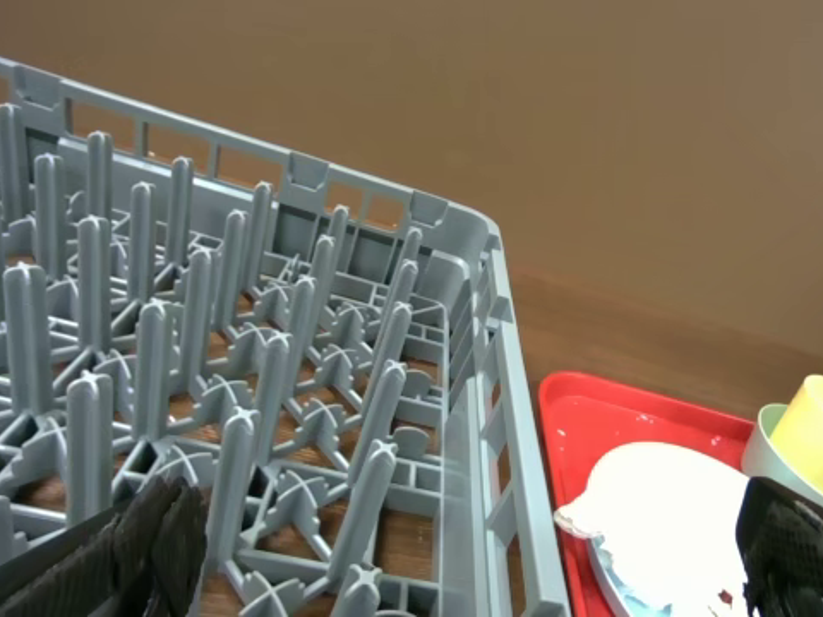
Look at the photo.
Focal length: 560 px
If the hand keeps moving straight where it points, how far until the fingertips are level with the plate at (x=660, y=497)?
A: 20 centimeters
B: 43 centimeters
A
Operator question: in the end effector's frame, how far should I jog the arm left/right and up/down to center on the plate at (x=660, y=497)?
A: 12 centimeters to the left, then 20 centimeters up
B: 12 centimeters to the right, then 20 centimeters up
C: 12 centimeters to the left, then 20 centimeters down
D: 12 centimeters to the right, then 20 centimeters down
D
